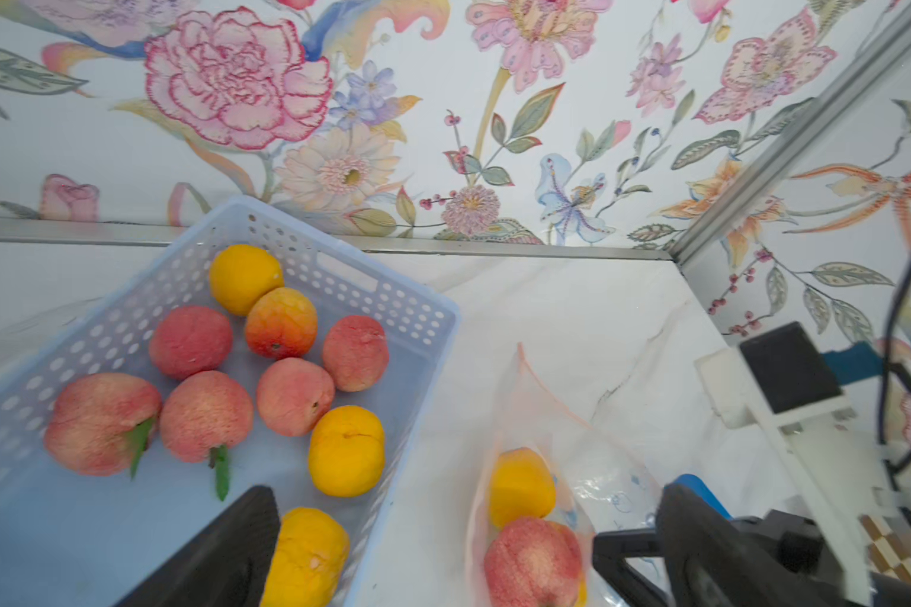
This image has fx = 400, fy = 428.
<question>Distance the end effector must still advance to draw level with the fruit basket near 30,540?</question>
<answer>4.0 inches.</answer>
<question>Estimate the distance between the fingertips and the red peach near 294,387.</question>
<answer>10.6 inches.</answer>
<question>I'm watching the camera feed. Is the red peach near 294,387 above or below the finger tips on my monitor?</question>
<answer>Above.</answer>
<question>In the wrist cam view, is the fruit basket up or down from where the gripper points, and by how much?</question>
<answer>Down by 6.8 inches.</answer>
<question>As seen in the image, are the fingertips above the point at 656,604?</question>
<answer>Yes.</answer>
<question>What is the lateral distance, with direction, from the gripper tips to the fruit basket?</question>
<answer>Left by 11.5 inches.</answer>
